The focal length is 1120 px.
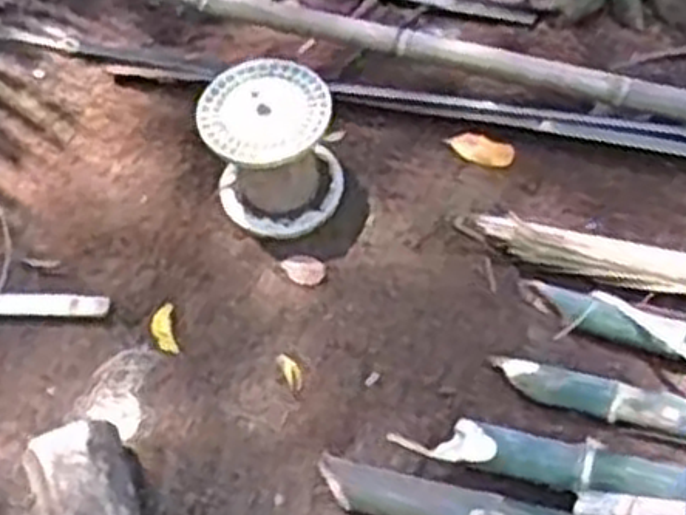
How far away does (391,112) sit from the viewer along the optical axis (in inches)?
71.93

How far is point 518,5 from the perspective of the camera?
6.417ft

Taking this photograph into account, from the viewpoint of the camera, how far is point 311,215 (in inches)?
69.37

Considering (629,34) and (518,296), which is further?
(629,34)

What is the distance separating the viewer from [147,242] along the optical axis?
1789 mm

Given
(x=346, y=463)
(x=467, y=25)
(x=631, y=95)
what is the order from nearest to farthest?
(x=346, y=463) < (x=631, y=95) < (x=467, y=25)

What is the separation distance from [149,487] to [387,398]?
1.189 feet

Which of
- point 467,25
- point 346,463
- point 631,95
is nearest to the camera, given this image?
point 346,463

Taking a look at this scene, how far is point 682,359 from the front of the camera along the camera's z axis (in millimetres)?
1544

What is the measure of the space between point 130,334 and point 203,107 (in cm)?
36.1

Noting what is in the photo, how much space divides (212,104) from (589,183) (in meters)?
0.591

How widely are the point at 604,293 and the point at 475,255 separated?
20.6 cm

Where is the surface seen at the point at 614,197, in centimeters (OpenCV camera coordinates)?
(42.2, -9.4, 171.8)

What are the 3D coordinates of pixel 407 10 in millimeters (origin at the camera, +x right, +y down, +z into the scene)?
(117, -445, 2035)

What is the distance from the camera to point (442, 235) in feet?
5.661

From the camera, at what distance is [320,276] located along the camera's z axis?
1.715 metres

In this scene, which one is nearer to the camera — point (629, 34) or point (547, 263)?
point (547, 263)

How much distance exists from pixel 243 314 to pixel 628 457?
61.5 centimetres

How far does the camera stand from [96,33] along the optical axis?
2.096 m

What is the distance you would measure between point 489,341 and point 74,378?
61.9 centimetres

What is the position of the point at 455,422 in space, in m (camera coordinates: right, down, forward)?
(0.159, 0.234, 1.564)

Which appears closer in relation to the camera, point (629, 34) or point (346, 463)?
point (346, 463)

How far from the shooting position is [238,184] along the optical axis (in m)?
1.799
